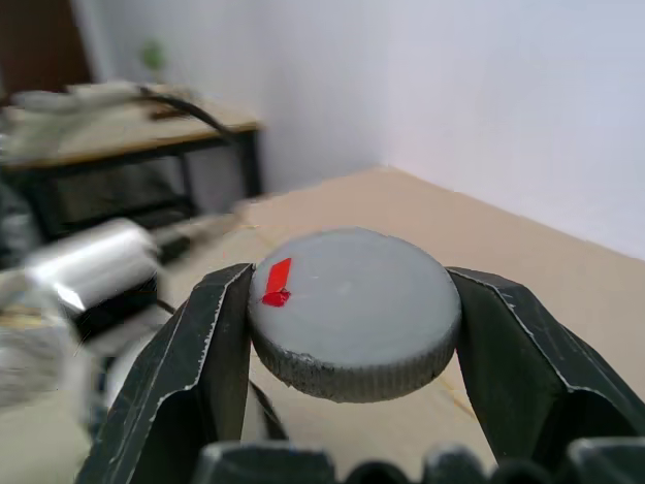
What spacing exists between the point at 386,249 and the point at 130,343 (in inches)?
6.09

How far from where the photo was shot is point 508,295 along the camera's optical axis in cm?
7.6

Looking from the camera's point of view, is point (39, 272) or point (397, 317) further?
point (39, 272)

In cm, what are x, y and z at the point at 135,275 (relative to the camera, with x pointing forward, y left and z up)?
(19.1, 8.8, -1.6)

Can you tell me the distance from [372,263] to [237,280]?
0.033 meters

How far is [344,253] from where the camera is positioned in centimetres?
10.4

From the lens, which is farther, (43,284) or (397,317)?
(43,284)

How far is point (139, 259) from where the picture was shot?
0.610ft

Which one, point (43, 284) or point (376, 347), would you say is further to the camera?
point (43, 284)

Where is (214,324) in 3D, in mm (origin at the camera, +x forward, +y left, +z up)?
(69, 18, -14)

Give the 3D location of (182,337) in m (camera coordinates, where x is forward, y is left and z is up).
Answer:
(0.067, 0.023, -0.016)

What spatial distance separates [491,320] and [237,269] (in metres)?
0.054

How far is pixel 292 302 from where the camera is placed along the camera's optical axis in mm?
89

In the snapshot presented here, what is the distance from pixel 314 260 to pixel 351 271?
0.39 inches

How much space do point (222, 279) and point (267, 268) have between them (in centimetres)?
1.7

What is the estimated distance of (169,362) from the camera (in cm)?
6.3

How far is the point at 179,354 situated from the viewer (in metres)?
0.064

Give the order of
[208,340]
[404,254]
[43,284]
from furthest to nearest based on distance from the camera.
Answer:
[43,284], [404,254], [208,340]

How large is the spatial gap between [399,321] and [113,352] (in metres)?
0.167

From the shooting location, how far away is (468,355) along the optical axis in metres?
0.088

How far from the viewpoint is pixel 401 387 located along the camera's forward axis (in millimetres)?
78

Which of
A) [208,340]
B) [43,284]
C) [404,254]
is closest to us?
[208,340]

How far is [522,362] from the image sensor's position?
0.067m
